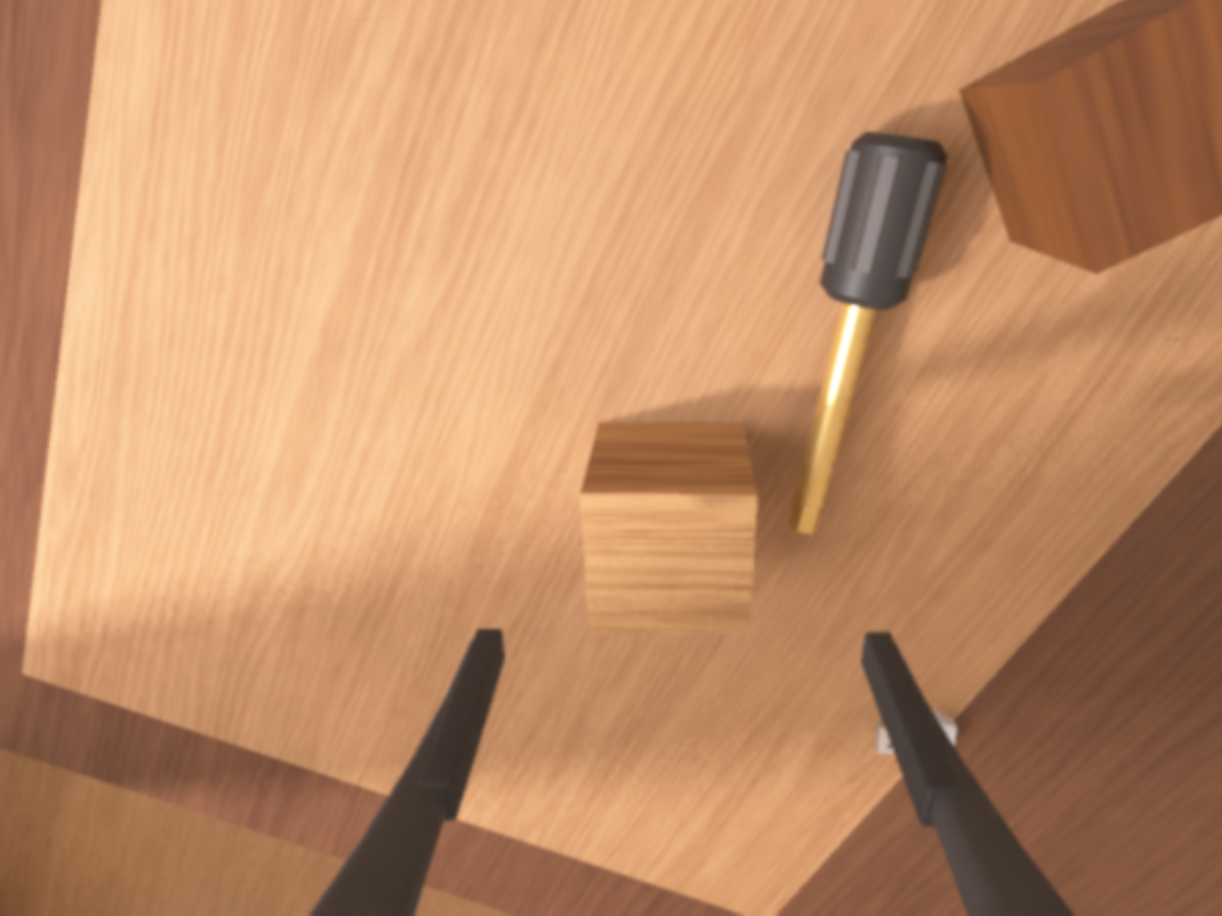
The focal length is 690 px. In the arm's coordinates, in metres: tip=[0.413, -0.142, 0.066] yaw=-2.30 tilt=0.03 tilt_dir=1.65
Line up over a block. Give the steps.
Block: at (668, 528)
Where the gripper would land: (681, 531)
Offset right in the image ≈ -0.004 m
Offset up in the image ≈ 0.000 m
Image right, in the arm's axes = (cos(yaw), sin(yaw)) = (cos(-2.30), sin(-2.30)) = (-0.666, -0.746)
Image up, in the arm's axes = (-sin(yaw), cos(yaw)) = (0.746, -0.666)
Move = offset right × image right + offset up × image up = -0.004 × (-0.666, -0.746) + 0.000 × (0.746, -0.666) = (0.003, 0.003) m
New position = tip + move = (0.413, -0.142) + (0.003, 0.003) = (0.416, -0.139) m
Distance to move = √(0.003² + 0.003²) = 0.004 m
Lined up before moving (within 0.02 m)? 0.004 < 0.02, so yes
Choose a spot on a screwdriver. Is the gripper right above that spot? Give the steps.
Screwdriver: at (865, 278)
Where the gripper would land: (681, 531)
Offset right in the image ≈ 0.047 m
Offset up in the image ≈ 0.065 m
Image right, in the arm's axes = (cos(yaw), sin(yaw)) = (cos(-2.30), sin(-2.30)) = (-0.666, -0.746)
Image up, in the arm's axes = (-sin(yaw), cos(yaw)) = (0.746, -0.666)
Move = offset right × image right + offset up × image up = 0.047 × (-0.666, -0.746) + 0.065 × (0.746, -0.666) = (0.017, -0.078) m
New position = tip + move = (0.413, -0.142) + (0.017, -0.078) = (0.430, -0.220) m
Distance to move = √(0.017² + (-0.078)²) = 0.080 m
Lined up (within 0.02 m)? 0.080 ≥ 0.02, so no
